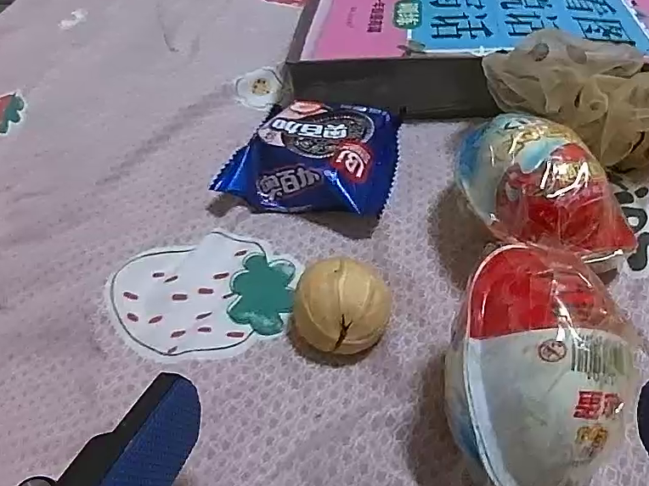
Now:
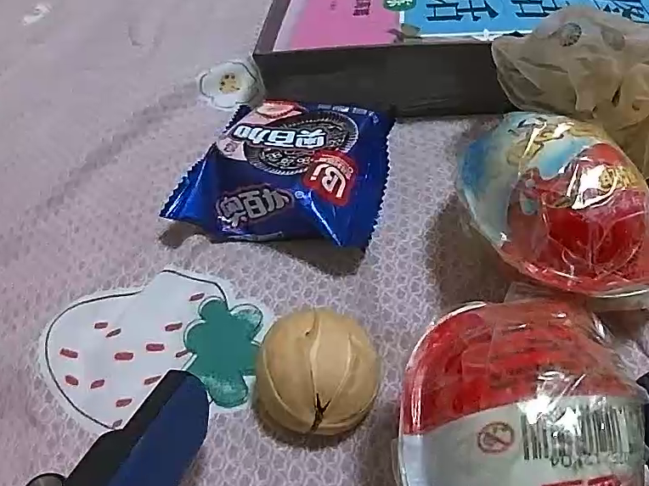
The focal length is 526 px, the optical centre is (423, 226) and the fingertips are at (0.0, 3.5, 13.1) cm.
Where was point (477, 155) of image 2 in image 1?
[471, 151]
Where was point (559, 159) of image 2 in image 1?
[536, 157]
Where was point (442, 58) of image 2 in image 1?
[443, 70]
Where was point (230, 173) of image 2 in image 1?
[269, 156]
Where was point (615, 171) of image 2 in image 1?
[580, 166]
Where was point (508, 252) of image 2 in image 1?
[496, 228]
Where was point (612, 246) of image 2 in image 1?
[576, 224]
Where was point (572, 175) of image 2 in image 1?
[545, 170]
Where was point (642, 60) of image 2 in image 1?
[600, 71]
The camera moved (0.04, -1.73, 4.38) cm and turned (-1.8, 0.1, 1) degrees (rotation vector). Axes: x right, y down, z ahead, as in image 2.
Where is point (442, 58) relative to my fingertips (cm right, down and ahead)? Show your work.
Match in image 1: (443, 70)
Lens distortion: small
Without the rotation = (443, 70) rotated by (1.8, -0.1, -1) degrees = (439, 52)
Disparity in y = 52 − 58 = -6 px, too small to triangulate
Estimated depth ≈ 21.0 cm
Right of the camera ≈ 0.8 cm
Down from the camera ≈ -7.0 cm
Offset = (right, down, depth) − fingertips = (0.8, -7.0, 21.0) − (0.0, 3.5, 13.1) = (0.8, -10.5, 7.9) cm
If I closed now, would that point be between the fingertips? no
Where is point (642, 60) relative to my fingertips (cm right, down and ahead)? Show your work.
Match in image 1: (600, 71)
Lens distortion: too large to triangulate
Estimated depth ≈ 15.2 cm
Right of the camera ≈ 7.0 cm
Down from the camera ≈ -5.3 cm
Offset = (right, down, depth) − fingertips = (7.0, -5.3, 15.2) − (0.0, 3.5, 13.1) = (7.0, -8.8, 2.1) cm
If I closed now, would that point be between the fingertips? no
